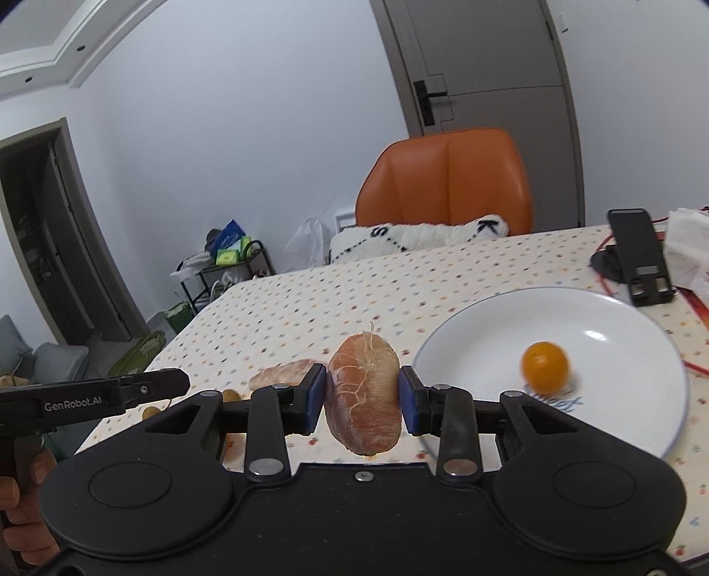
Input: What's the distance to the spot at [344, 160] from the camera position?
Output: About 165.5 centimetres
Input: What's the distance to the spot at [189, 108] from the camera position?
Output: About 161.3 centimetres
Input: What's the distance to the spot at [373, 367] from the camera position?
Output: About 12.7 centimetres
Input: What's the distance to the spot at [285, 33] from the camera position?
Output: About 132.5 centimetres
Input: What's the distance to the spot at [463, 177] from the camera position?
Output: About 74.8 centimetres
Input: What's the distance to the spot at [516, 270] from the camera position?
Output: About 39.2 centimetres
